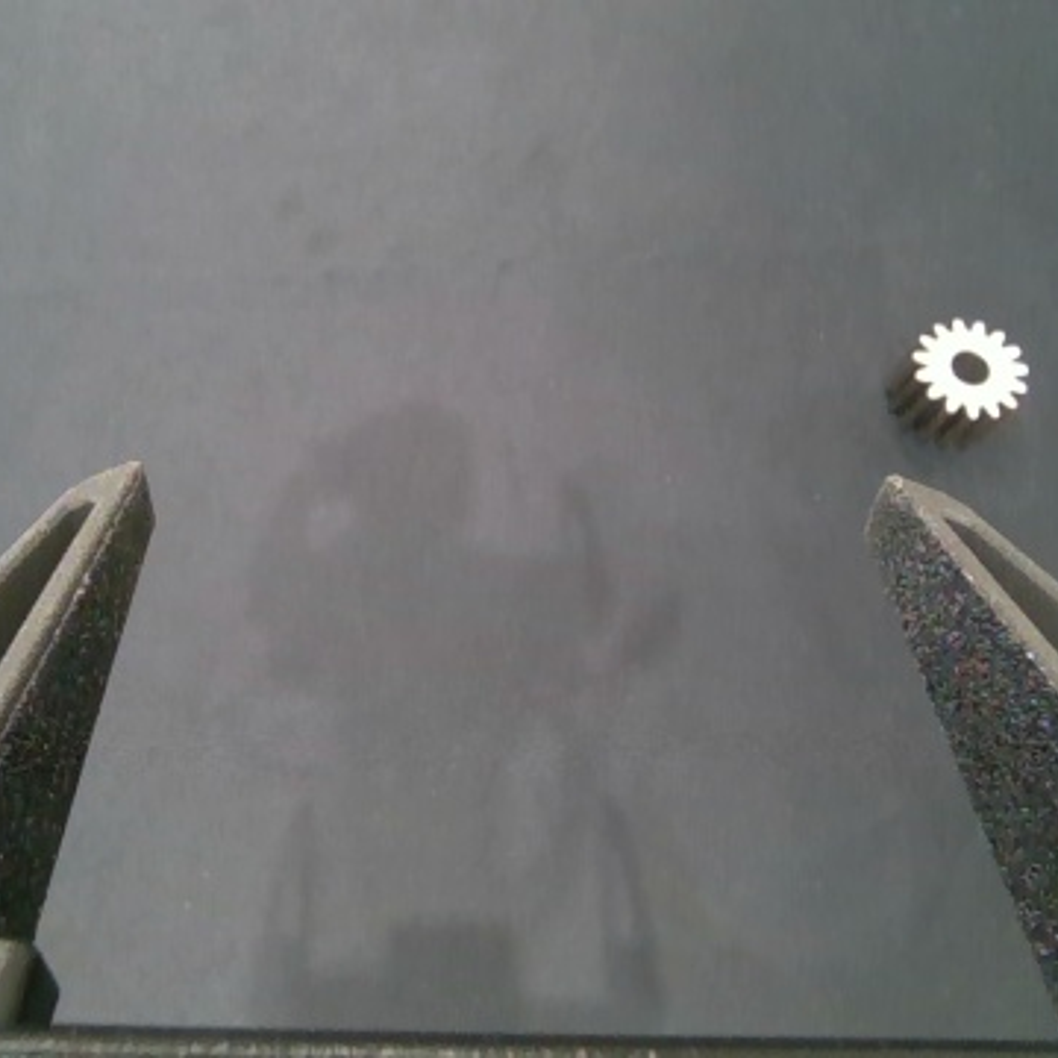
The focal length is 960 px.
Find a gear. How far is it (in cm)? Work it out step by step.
Location: (956, 386)
Edge pixels: (926, 433), (996, 332)
Apparent size = √((996 − 926)² + (433 − 332)²) = 123 px
Physical size ≈ 4.6 cm
Distance from the camera = focal length × physical size / apparent size = 960 × 4.6 / 123 = 35.9 cm
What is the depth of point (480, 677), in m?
0.348
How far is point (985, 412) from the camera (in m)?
0.354
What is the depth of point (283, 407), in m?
0.385
